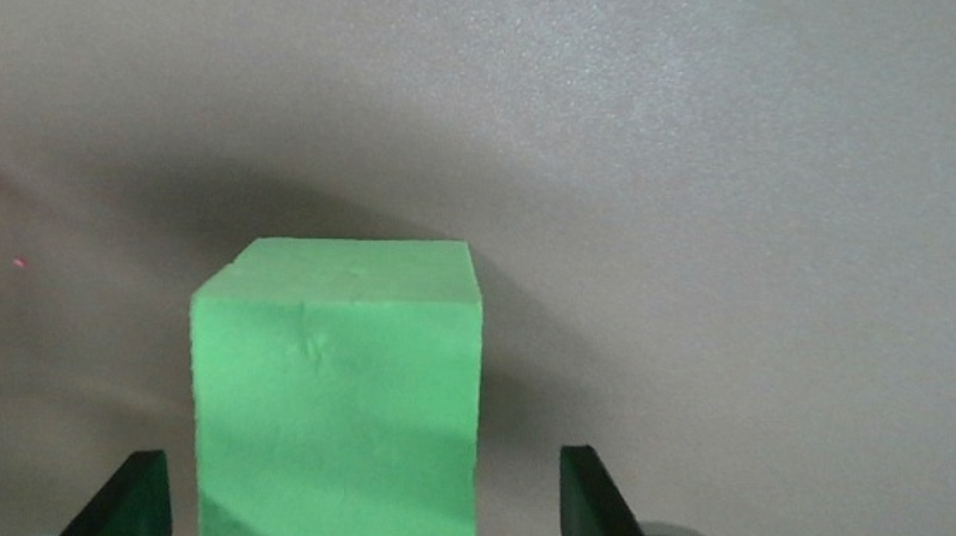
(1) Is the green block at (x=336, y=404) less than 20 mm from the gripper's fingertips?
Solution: No
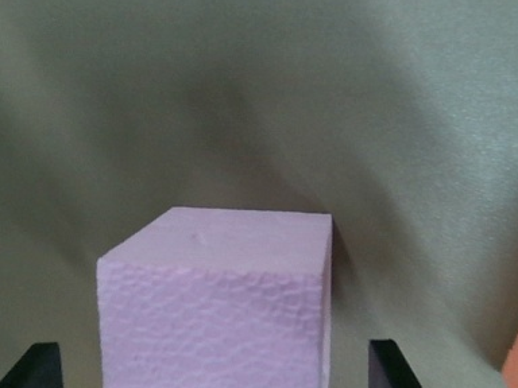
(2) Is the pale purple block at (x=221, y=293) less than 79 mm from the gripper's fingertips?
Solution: Yes
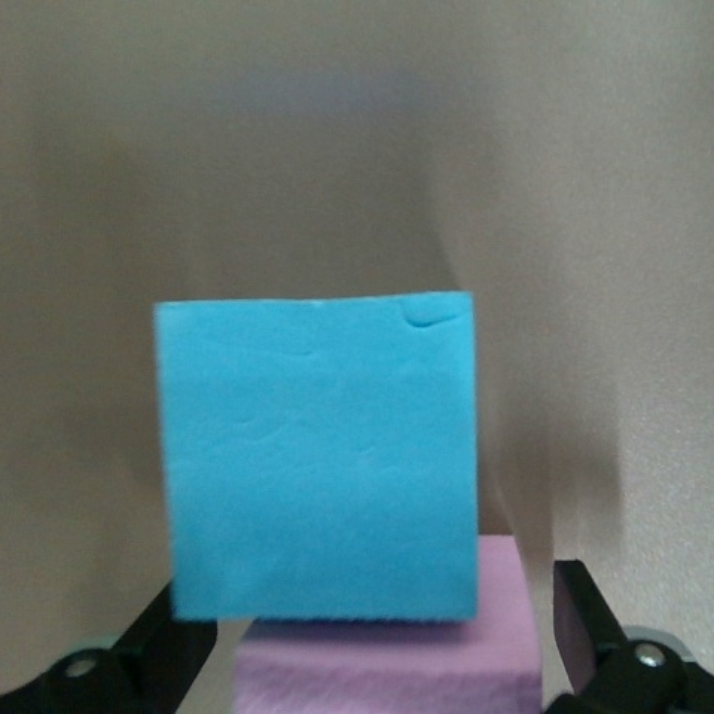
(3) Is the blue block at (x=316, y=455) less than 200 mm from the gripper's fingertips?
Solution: Yes
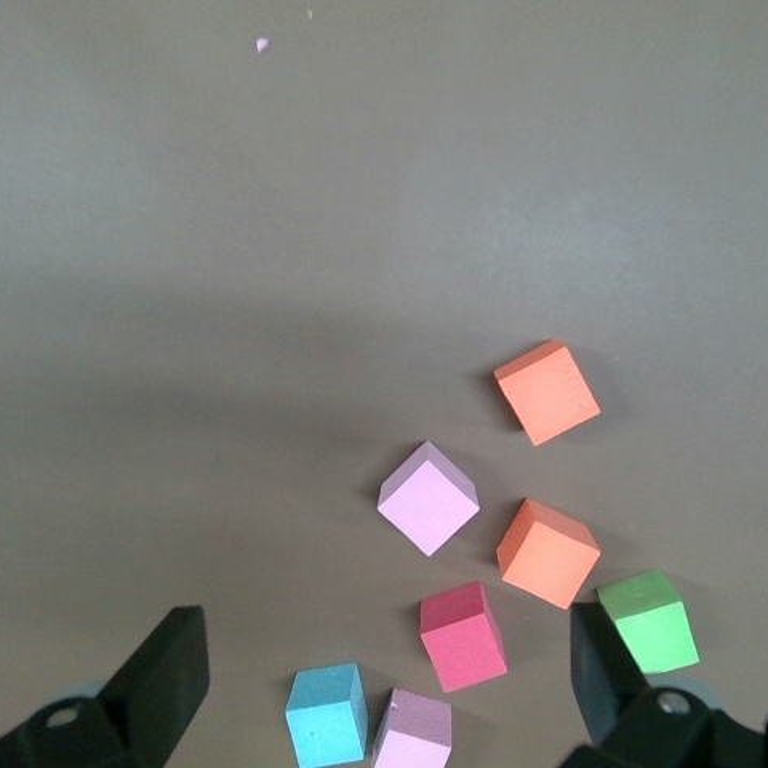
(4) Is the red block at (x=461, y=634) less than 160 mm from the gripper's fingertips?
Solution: No
